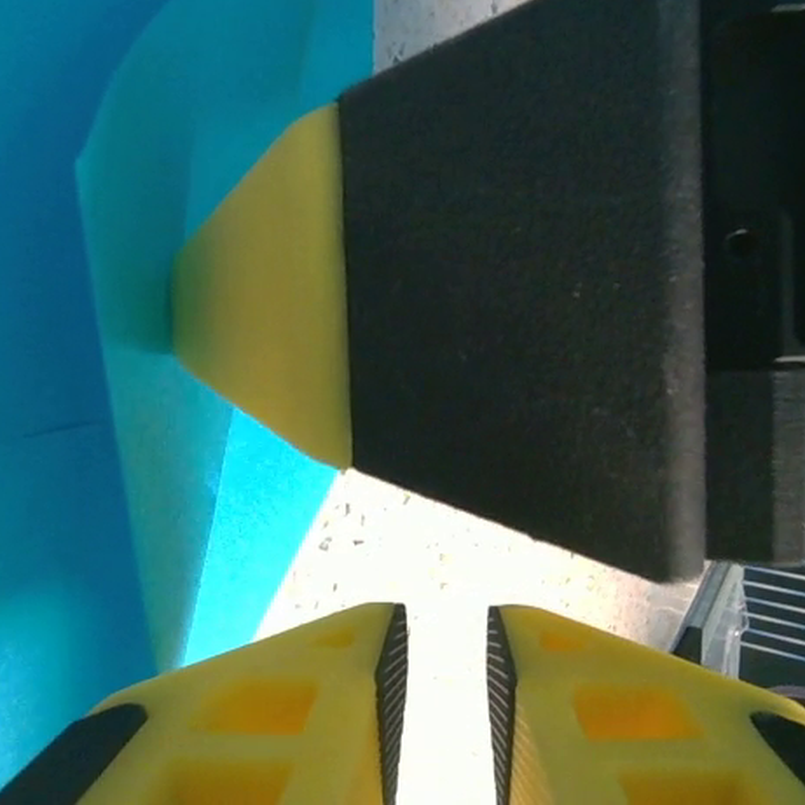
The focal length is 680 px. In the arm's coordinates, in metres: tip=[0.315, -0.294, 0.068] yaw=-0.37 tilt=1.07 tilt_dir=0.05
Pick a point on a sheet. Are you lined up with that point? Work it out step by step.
Sheet: at (2, 229)
Where the gripper would land if lowered vertically: (179, 554)
Gap right in the image ≈ -0.027 m
Gap up in the image ≈ 0.056 m
Image right, in the arm's axes = (cos(yaw), sin(yaw)) = (cos(-0.37), sin(-0.37)) = (0.932, -0.362)
Image up, in the arm's axes = (-sin(yaw), cos(yaw)) = (0.362, 0.932)
Move = gap right * image right + gap up * image up = -0.027 * (0.932, -0.362) + 0.056 * (0.362, 0.932) = (-0.005, 0.062) m
New position = tip + move = (0.315, -0.294) + (-0.005, 0.062) = (0.310, -0.232) m
Length of the move = sqrt((-0.005)^2 + 0.062^2) = 0.062 m
Lined up (within 0.02 m)? 0.062 >= 0.02, so no
